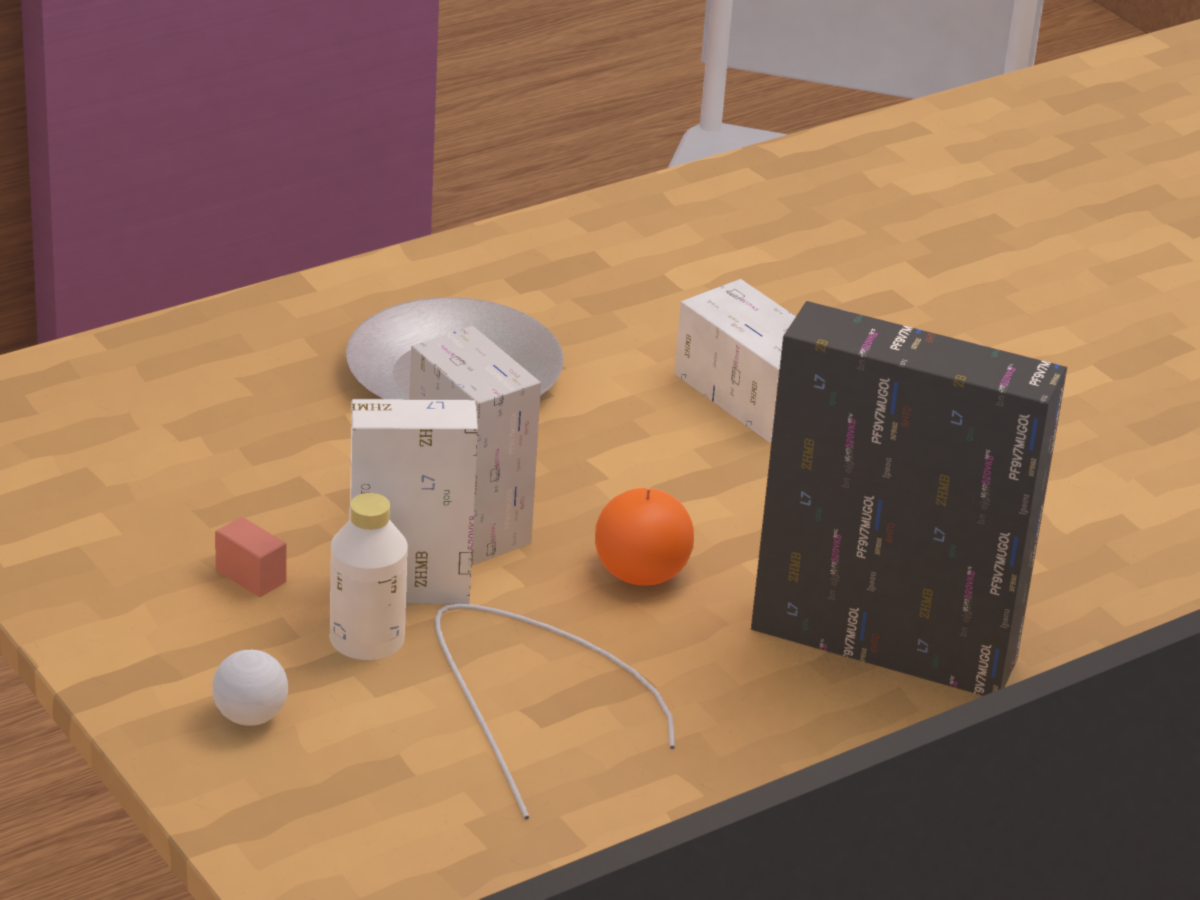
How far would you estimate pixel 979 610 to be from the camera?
242.1 cm

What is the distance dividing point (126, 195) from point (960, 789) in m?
2.378

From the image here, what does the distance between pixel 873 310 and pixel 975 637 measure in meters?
0.561

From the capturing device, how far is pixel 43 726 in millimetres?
3754

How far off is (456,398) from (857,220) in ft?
2.269

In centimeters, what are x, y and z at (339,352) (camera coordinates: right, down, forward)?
(-23.2, -8.7, 281.2)

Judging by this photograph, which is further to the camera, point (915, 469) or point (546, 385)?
point (546, 385)

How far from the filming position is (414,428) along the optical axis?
2.420m

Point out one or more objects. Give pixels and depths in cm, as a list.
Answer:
- box (422, 486): 245.1 cm

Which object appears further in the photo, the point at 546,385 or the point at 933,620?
the point at 546,385

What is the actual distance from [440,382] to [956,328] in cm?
60.5

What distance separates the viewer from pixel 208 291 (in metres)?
4.403

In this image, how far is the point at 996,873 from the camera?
2178 millimetres

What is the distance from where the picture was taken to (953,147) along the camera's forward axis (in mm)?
3192

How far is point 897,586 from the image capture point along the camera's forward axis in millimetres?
2438

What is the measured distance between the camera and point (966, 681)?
8.074 feet

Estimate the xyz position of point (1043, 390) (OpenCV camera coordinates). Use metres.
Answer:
(0.325, -0.044, 2.316)

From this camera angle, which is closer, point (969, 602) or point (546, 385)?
point (969, 602)
